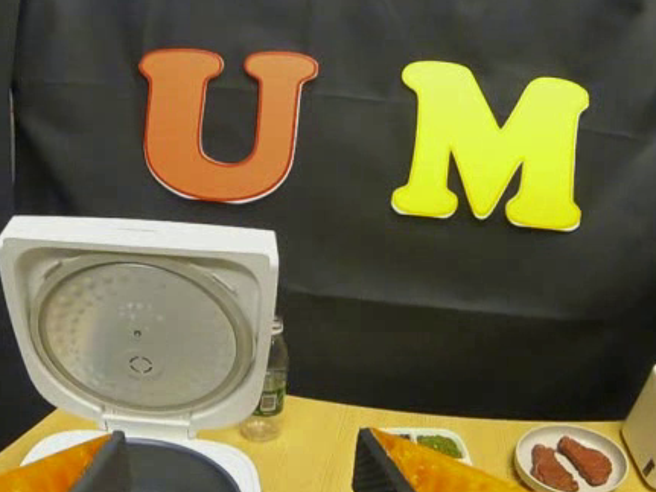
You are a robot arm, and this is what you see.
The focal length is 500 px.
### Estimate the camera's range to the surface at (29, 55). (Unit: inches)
About 30.2 in from the camera.

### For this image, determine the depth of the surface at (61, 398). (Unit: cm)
About 42.6 cm from the camera.

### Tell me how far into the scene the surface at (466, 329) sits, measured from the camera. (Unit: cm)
The depth is 86.6 cm.

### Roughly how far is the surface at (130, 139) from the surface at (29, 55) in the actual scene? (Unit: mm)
It comes to 303 mm.

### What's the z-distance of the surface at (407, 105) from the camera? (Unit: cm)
Depth: 81.7 cm.

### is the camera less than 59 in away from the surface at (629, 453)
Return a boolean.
true

